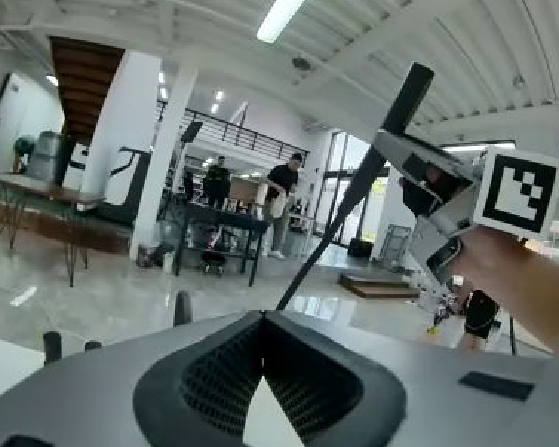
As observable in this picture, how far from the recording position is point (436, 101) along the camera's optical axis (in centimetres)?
242.5

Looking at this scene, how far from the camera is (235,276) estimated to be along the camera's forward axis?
306.2 centimetres

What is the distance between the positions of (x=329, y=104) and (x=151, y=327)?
12.299 feet

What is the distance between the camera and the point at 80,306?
1.297 metres

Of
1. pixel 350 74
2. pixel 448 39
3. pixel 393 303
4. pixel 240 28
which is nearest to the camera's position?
pixel 448 39

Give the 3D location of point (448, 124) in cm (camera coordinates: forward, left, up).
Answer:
(276.6, -257.9, 144.0)

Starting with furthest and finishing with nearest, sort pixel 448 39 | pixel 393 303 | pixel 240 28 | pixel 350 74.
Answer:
1. pixel 393 303
2. pixel 350 74
3. pixel 240 28
4. pixel 448 39

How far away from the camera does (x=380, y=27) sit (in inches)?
60.21

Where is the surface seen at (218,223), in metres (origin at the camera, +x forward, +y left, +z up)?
(2.620, 0.726, -0.005)

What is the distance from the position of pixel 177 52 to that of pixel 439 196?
3383mm

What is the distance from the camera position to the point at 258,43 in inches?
87.25

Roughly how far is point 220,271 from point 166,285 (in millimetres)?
821

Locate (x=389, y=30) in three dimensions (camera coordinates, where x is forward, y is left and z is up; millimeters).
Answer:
(1475, -1008, 1677)

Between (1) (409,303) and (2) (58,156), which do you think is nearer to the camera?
(2) (58,156)

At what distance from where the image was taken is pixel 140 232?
2.468 m

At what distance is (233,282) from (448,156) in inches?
112.86

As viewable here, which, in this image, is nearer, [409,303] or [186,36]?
[186,36]

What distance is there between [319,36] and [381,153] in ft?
8.328

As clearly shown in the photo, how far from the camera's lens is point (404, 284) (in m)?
4.513

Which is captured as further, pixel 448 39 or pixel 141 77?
pixel 141 77

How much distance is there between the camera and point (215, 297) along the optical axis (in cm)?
229.6

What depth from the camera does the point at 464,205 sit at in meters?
0.164

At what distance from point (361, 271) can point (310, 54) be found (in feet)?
12.728
